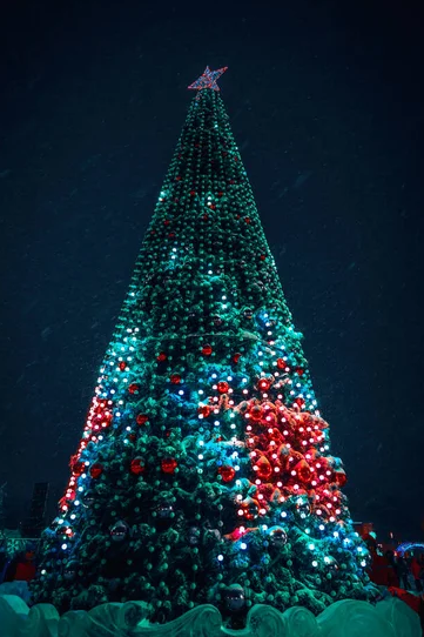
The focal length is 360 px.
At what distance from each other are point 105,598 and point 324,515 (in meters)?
2.83

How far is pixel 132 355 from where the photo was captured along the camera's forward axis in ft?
19.3

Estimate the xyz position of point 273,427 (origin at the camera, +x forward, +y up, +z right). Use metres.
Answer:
(5.04, -1.52, 0.85)

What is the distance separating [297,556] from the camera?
426 centimetres

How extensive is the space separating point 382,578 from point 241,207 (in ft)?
24.0

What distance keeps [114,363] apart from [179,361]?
48.3 inches

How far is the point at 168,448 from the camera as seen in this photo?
4593 mm

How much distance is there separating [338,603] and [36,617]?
3.13m

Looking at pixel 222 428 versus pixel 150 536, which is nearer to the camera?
pixel 150 536

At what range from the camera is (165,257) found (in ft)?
21.7

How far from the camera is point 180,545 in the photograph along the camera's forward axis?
4.12 m

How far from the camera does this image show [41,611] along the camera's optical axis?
3741mm

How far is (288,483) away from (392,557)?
6873 millimetres

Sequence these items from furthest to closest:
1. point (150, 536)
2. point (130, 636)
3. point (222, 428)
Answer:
point (222, 428) > point (150, 536) > point (130, 636)

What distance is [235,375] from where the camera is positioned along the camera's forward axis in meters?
5.39

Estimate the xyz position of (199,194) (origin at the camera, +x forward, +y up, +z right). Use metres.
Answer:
(7.32, 2.52, -0.27)

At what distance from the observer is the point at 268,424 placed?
16.5 ft

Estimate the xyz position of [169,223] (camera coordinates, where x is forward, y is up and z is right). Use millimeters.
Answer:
(6996, 1841, -825)

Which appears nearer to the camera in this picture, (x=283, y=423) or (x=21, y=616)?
(x=21, y=616)

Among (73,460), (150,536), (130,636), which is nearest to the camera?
(130,636)

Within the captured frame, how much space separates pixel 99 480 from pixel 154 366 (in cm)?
174

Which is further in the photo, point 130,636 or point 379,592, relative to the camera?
point 379,592

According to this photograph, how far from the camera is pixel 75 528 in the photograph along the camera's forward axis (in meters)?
4.71
